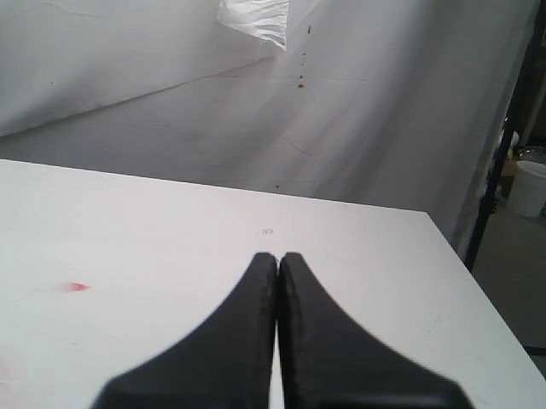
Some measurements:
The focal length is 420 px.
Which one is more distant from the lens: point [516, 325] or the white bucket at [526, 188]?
The white bucket at [526, 188].

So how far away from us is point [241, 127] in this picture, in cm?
95.8 cm.

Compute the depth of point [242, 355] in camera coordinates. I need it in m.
0.065 m.

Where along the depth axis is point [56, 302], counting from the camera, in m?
0.411 m.

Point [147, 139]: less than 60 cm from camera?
No.

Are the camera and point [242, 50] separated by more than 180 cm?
No.

